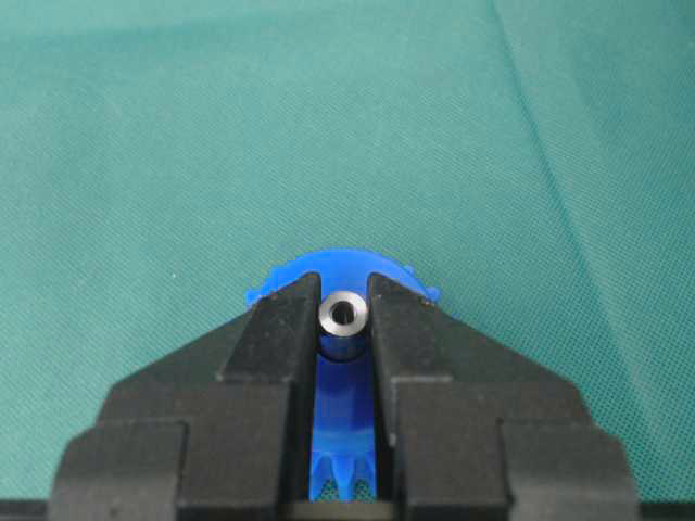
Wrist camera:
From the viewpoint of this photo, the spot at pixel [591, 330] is 0.218 metres away.
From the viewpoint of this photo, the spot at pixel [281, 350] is 0.108 metres away.
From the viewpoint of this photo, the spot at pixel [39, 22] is 0.285 metres away.
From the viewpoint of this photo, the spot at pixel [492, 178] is 0.246 metres away.
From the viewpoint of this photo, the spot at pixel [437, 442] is 0.082 metres away.
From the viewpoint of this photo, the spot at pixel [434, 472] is 0.080 metres away.
